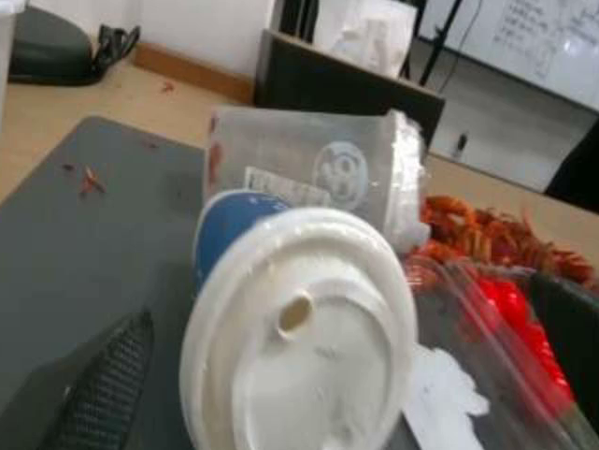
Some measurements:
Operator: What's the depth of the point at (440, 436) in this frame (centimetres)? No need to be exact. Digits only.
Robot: 23
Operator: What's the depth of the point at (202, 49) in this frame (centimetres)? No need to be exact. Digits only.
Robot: 59
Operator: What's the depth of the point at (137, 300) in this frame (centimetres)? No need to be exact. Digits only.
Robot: 24
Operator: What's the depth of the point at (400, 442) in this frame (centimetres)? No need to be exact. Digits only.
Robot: 22
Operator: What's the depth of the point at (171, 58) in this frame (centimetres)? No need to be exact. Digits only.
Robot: 57
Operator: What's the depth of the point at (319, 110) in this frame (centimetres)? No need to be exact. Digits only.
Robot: 55
